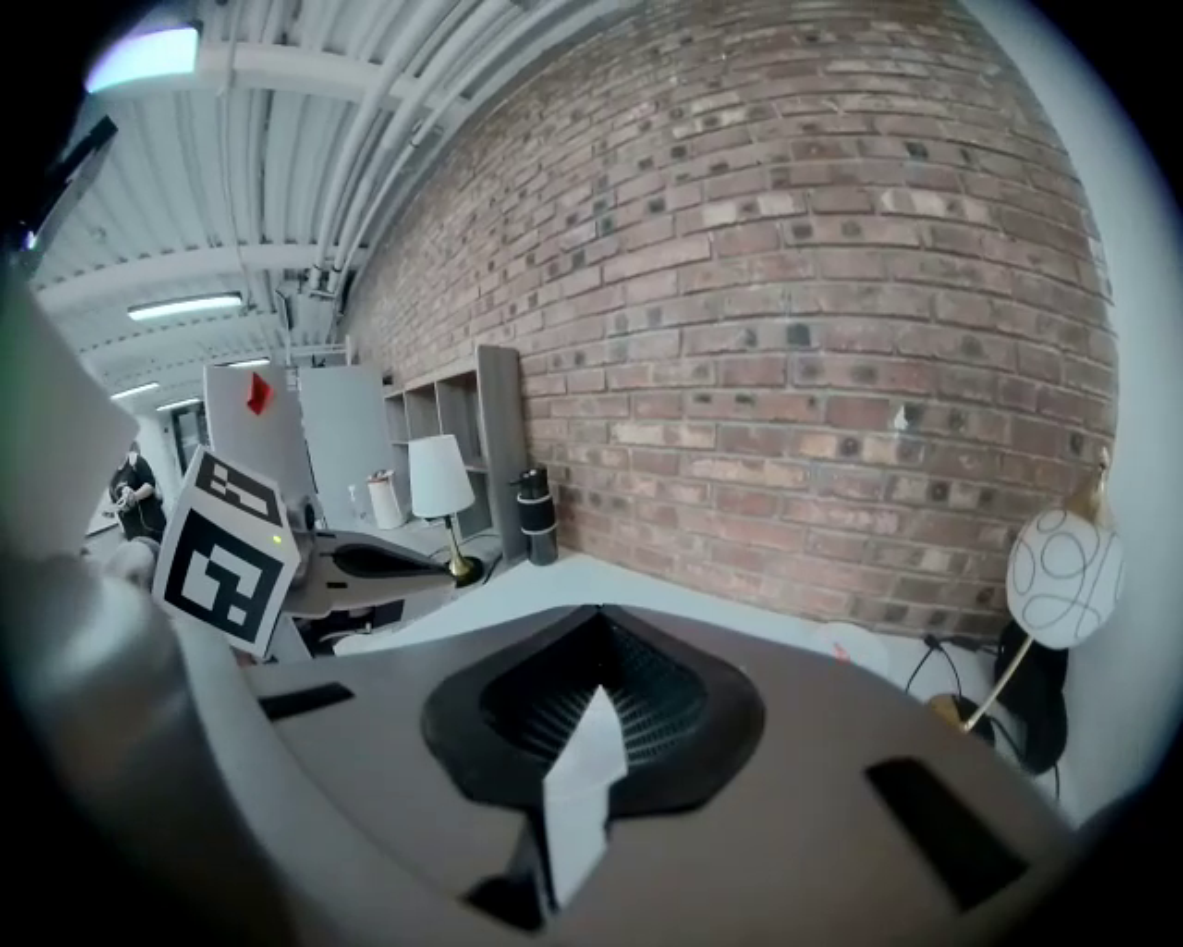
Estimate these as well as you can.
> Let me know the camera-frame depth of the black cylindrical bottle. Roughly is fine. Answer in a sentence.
Measured from the camera, the black cylindrical bottle is 0.66 m away.
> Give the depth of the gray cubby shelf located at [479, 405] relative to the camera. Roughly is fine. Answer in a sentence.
The distance from the camera to the gray cubby shelf located at [479, 405] is 0.67 m.
